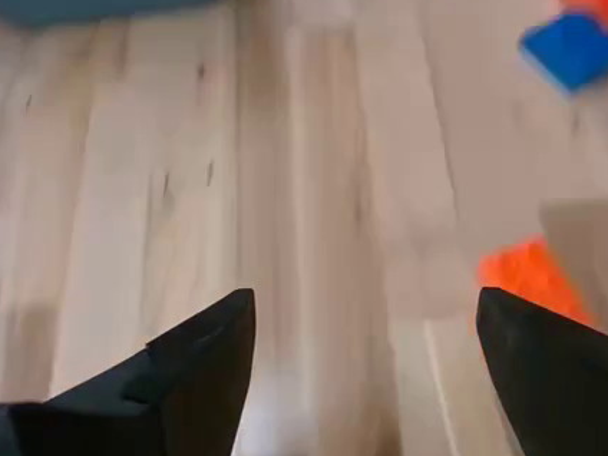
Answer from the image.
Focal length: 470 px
How much distance separates the camera from point <174, 145>?
Options: 51 centimeters | 29 centimeters | 16 centimeters | 91 centimeters
29 centimeters
In the actual world, point <445, 129> is how far from point <29, 30>?
Options: 30 centimeters | 56 centimeters
30 centimeters
does the orange block at pixel <531, 278> sit further than 9 centimeters away from the lens
Options: Yes | No
Yes
Could you figure out which of point <445, 129> and point <324, 343> is farther away?
Options: point <445, 129> | point <324, 343>
point <445, 129>
which one closer to camera, point <379, 135> or point <10, 48>?
Options: point <379, 135> | point <10, 48>
point <379, 135>
depth from camera for point <29, 30>
Options: 68 centimeters | 17 centimeters | 137 centimeters | 34 centimeters
34 centimeters
How far away does point <157, 109> sit from the point where this was shot?
Options: 197 centimeters | 105 centimeters | 56 centimeters | 30 centimeters
30 centimeters
